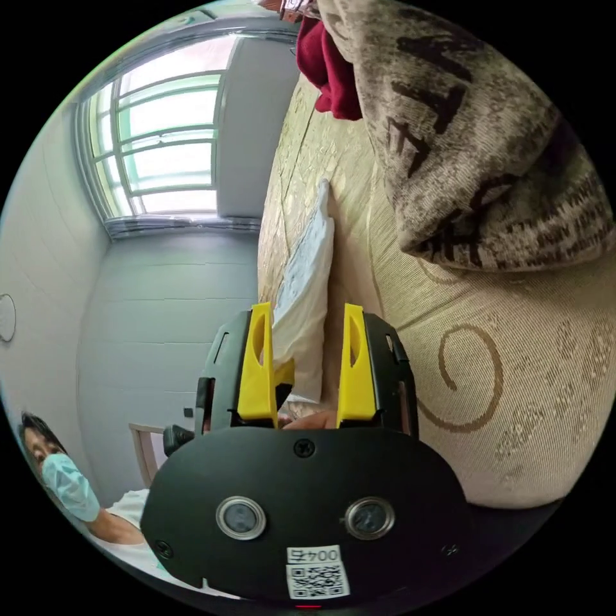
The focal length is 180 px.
nearer the camera? the spot at pixel 457,231 or the spot at pixel 324,235
Looking at the spot at pixel 457,231 and the spot at pixel 324,235, what sits nearer the lens is the spot at pixel 457,231.
If I'm looking through this camera, how far away is the spot at pixel 419,359 (centimeters)?
The estimated depth of the spot at pixel 419,359 from the camera is 19 centimetres.
How far into the scene is the spot at pixel 242,227, counting from the camera (centimeters)?
The distance from the camera to the spot at pixel 242,227 is 296 centimetres.
Camera-wise, the spot at pixel 457,281 or the spot at pixel 414,166, which is closer?
Of the spot at pixel 457,281 and the spot at pixel 414,166, the one in front from the camera's view is the spot at pixel 414,166.
Estimate how far from the lens the spot at pixel 267,292 is. Report lengths in centimeters.
Judging by eye, the spot at pixel 267,292 is 138 centimetres from the camera.
What is the Euclidean distance between the spot at pixel 457,231 and the spot at pixel 242,227 (centimeters)?
A string stretched from the spot at pixel 457,231 to the spot at pixel 242,227 would measure 350 centimetres.
